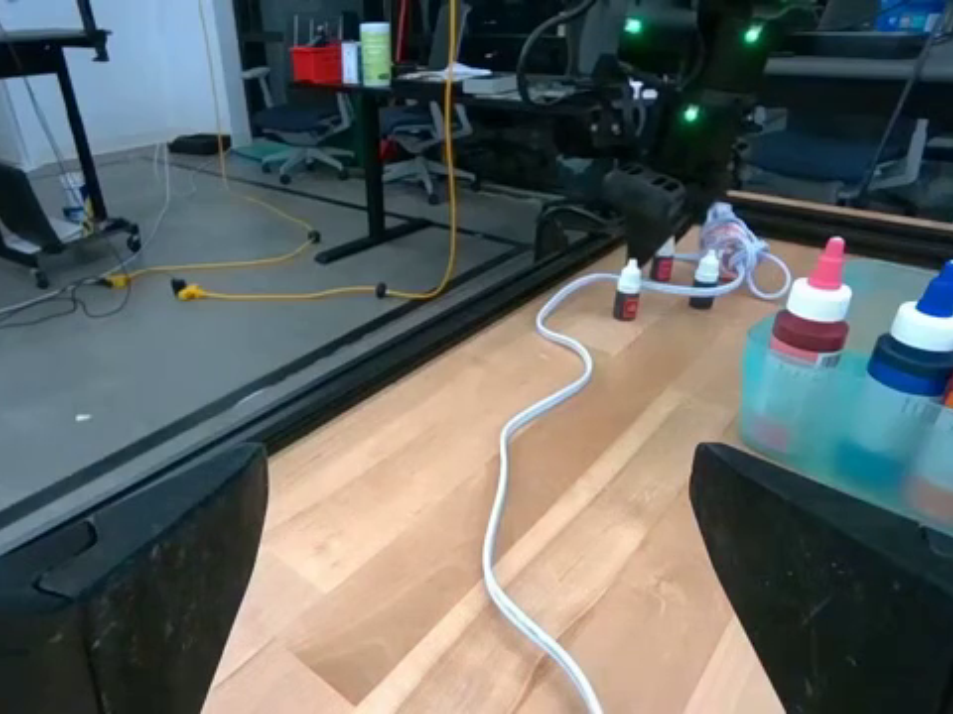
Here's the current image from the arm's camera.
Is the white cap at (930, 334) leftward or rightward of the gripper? Right, as far as I can tell.
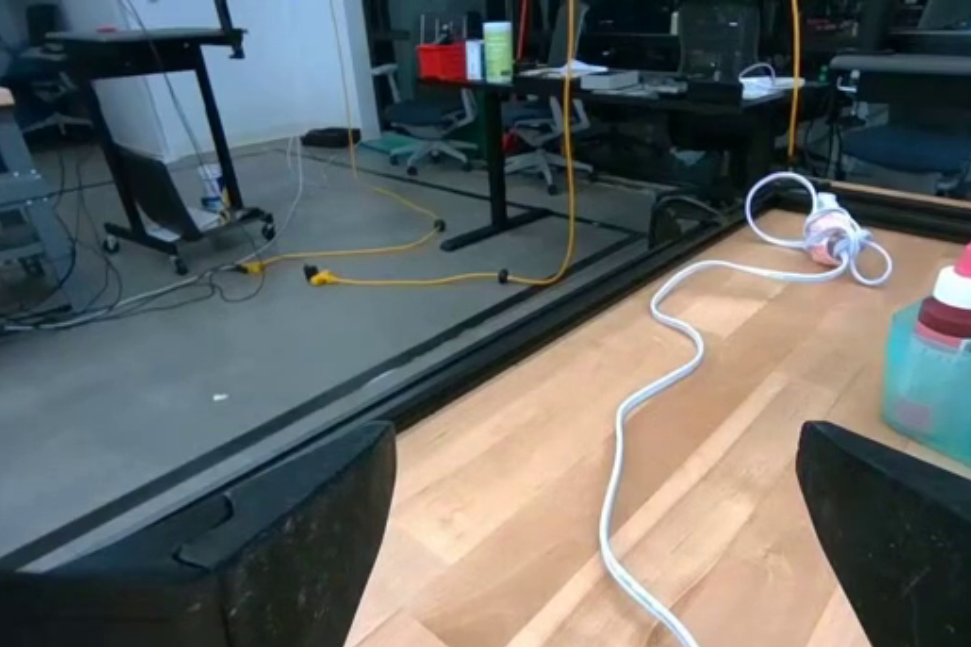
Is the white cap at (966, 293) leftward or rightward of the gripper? Right, as far as I can tell.
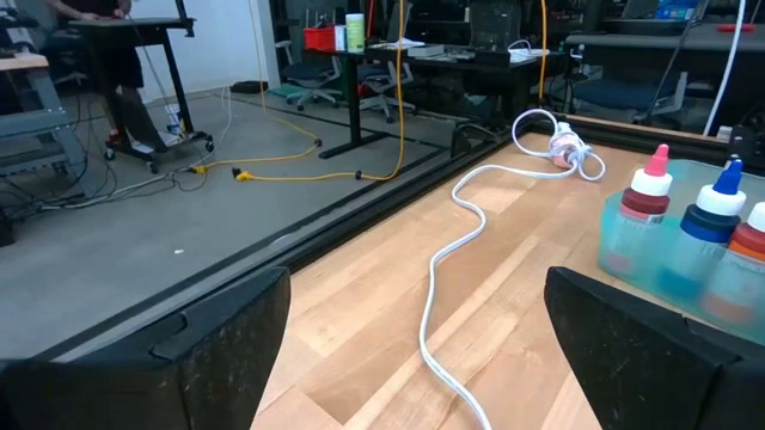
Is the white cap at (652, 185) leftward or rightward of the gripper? Right, as far as I can tell.
